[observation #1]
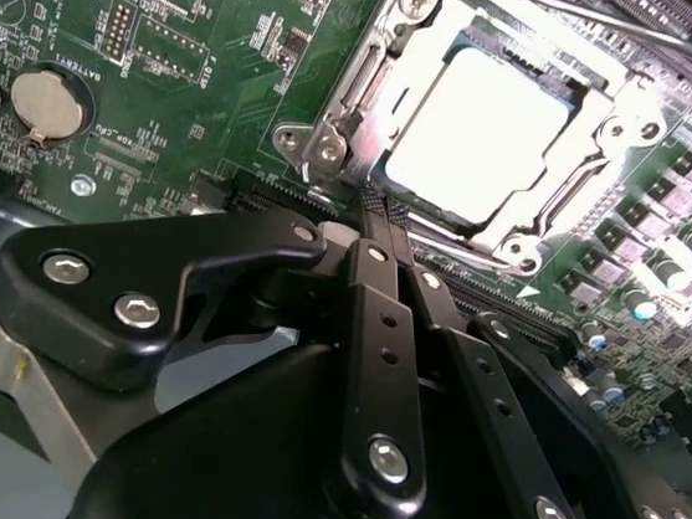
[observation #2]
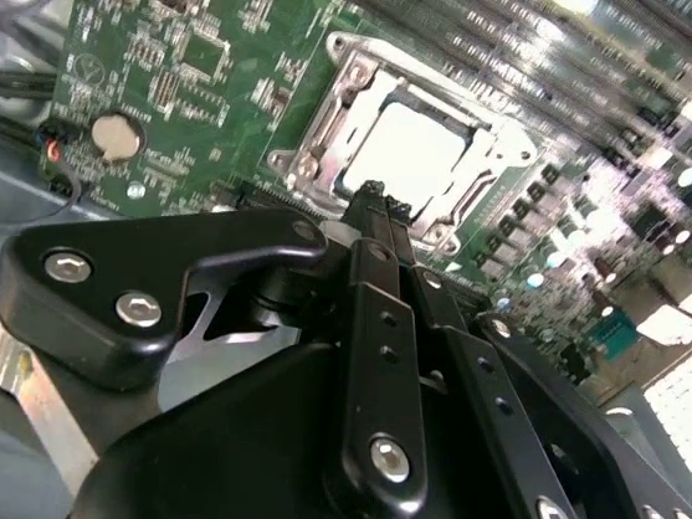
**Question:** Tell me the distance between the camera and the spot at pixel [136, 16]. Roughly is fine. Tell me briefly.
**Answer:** The scene depth at the spot at pixel [136, 16] is 19cm.

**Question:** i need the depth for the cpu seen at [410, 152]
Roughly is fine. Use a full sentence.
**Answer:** The picture puts the cpu seen at [410, 152] at a depth of 21cm.

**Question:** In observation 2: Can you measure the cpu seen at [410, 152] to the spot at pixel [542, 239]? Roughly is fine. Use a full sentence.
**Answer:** A straight line from the cpu seen at [410, 152] to the spot at pixel [542, 239] would be 8cm long.

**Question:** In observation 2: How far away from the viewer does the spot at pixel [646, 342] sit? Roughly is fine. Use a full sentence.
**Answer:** The spot at pixel [646, 342] appears at a camera distance of 26cm.

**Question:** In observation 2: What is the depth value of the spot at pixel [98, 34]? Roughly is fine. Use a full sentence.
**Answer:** The spot at pixel [98, 34] lies at roughly 19cm from the camera.

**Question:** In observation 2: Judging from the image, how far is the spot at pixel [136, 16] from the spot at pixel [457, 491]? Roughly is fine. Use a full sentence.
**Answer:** distance from the spot at pixel [136, 16] to the spot at pixel [457, 491] is roughly 20cm

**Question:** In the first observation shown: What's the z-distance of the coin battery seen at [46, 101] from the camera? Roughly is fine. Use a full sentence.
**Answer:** The picture puts the coin battery seen at [46, 101] at a depth of 14cm.

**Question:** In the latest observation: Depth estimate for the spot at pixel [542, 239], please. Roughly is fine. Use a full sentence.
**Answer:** The range from the camera to the spot at pixel [542, 239] is 24cm.

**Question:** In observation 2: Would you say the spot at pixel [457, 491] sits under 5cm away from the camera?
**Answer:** No.

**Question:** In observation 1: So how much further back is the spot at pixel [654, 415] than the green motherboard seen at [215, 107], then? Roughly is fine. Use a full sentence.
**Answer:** Compared with the green motherboard seen at [215, 107], the spot at pixel [654, 415] is farther from the lens by 8cm.

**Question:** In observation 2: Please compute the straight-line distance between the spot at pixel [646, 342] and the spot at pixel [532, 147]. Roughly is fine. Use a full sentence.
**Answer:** In the real scene, the spot at pixel [646, 342] and the spot at pixel [532, 147] are separated by 13cm, point to point.

